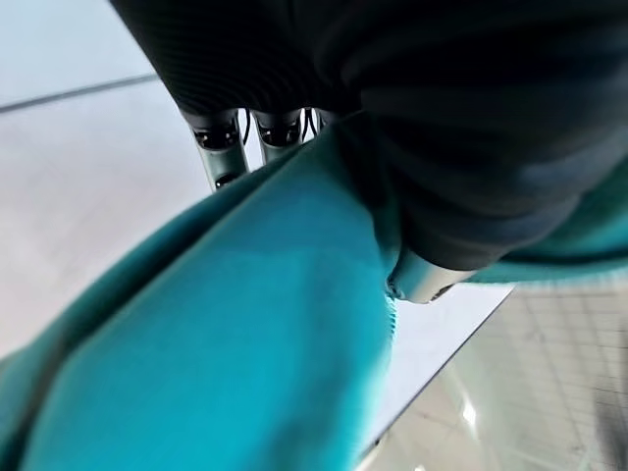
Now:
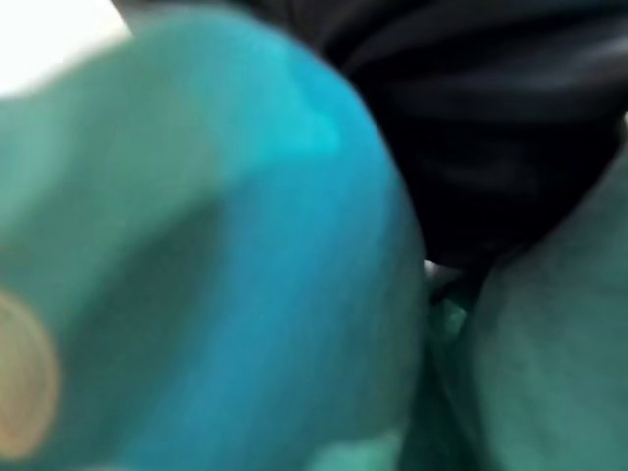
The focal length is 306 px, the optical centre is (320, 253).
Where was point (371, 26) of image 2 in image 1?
moved
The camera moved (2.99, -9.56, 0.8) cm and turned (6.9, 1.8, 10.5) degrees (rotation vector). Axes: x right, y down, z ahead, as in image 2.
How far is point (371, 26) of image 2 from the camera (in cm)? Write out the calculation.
Match in image 1: it moved, so can't triangulate
Estimated depth ≈ 6.0 cm
